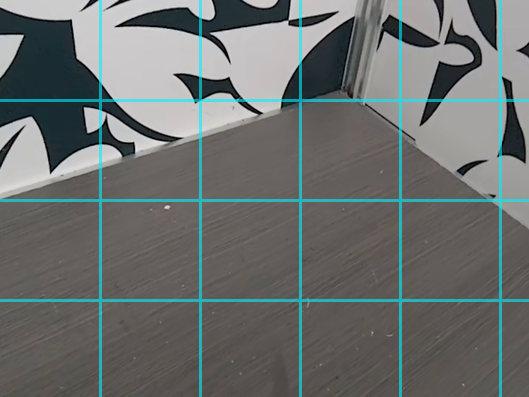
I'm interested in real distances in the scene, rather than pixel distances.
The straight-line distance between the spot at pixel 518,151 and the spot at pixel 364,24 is 31.8 centimetres.
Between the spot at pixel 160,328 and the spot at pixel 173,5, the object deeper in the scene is the spot at pixel 173,5.
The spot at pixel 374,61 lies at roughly 95.1 centimetres from the camera.
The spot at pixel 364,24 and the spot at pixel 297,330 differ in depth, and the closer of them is the spot at pixel 297,330.
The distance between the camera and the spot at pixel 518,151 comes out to 77.5 centimetres.
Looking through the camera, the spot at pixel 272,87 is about 88.7 centimetres away.
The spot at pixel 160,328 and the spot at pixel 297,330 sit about 13.7 centimetres from each other.
